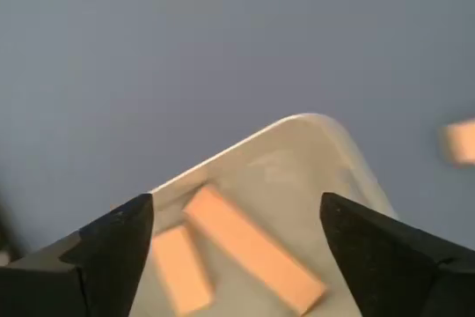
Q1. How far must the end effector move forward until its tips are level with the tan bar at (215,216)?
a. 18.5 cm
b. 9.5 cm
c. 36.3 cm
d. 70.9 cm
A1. b

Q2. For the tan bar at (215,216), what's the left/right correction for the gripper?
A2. Left 0.7 cm

